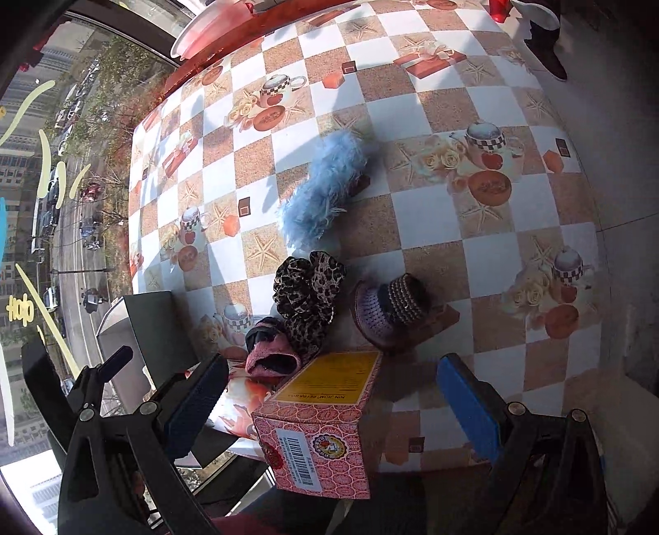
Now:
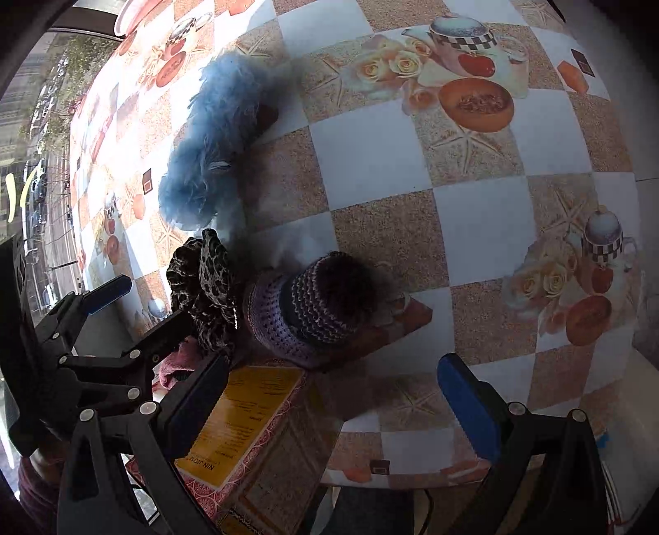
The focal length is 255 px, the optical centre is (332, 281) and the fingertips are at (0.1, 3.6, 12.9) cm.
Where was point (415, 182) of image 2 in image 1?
[452, 236]
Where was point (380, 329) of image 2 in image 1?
[428, 326]
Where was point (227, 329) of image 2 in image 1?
[322, 324]
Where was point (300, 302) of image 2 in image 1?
[395, 298]
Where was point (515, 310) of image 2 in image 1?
[509, 314]
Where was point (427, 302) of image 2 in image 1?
[457, 308]
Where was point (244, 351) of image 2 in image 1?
[326, 342]
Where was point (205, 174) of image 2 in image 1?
[328, 214]
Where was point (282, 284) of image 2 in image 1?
[377, 290]
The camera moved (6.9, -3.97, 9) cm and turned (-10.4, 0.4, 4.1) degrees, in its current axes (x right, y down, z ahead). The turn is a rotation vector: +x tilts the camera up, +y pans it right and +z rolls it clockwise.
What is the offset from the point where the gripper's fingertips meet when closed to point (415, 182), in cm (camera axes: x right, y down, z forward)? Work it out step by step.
Same point in image 1: (452, 236)
Lens distortion: too large to triangulate
Depth by eye ≈ 14.0 cm
Right of the camera ≈ 5.1 cm
Down from the camera ≈ -6.0 cm
Offset = (right, down, depth) - fingertips = (5.1, -6.0, 14.0) - (0.1, 3.6, 12.9) = (5.0, -9.6, 1.1) cm
Between the fingers? no
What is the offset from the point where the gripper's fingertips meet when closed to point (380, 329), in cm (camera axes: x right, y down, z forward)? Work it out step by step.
Same point in image 1: (428, 326)
Lens distortion: small
Without the rotation = (428, 326) rotated by (10.4, -0.4, -4.1) degrees = (426, 272)
Shift in y = 272 - 329 = -57 px
Pixels from centre = 272 - 281 = -9 px
Depth = (focal length × move down - pixels from centre × move ahead) / shift = (255 × (-3.97) - (-9) × 9) / (-57) = (-1012.35 - (-81)) / (-57) = -931.35 / (-57) = 16.3 cm
Right of the camera ≈ 3.2 cm
Down from the camera ≈ 3.2 cm
Offset = (right, down, depth) - fingertips = (3.2, 3.2, 16.3) - (0.1, 3.6, 12.9) = (3.1, -0.4, 3.4) cm
Between the fingers? no
